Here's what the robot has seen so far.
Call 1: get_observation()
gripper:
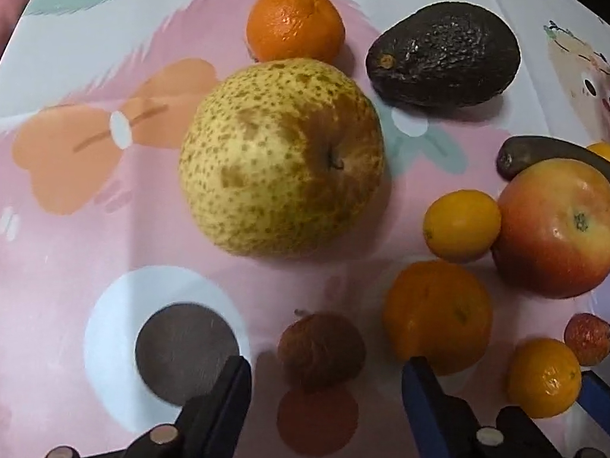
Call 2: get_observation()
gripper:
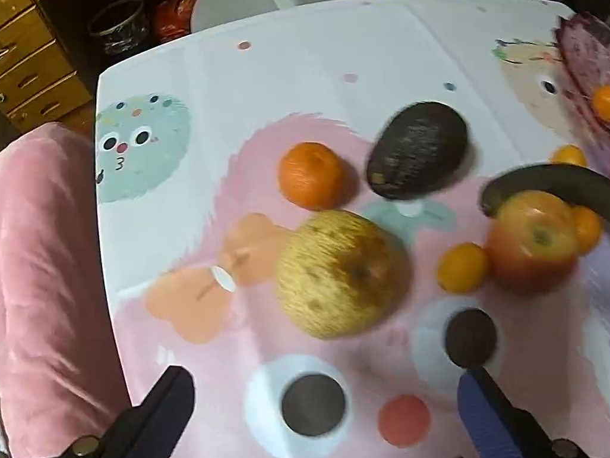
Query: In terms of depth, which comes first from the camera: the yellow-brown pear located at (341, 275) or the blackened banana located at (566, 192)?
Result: the yellow-brown pear
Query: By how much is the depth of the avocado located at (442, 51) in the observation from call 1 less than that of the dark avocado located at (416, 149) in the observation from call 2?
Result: 0.08m
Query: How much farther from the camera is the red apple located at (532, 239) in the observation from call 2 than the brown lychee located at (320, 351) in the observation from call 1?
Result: 0.07m
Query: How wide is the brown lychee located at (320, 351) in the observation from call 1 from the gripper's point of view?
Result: 0.03m
